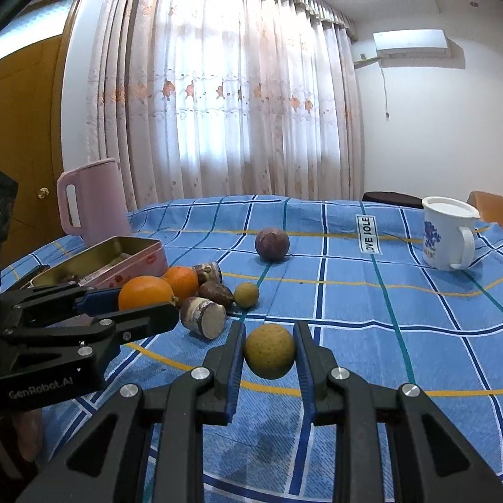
Operator: If the arm is centered on the small yellow-brown round fruit at (269,346) and needs to be centered on the orange at (142,290), does it move right or left in the camera view?
Robot: left
Operator: Of the right or left border of the picture, which does the orange at (142,290) sit nearer to?
Robot: left
Operator: If a fog effect that thickens with distance were added to this image, which of the orange at (142,290) or the purple fruit at (271,240) would look more washed out?
Robot: the purple fruit
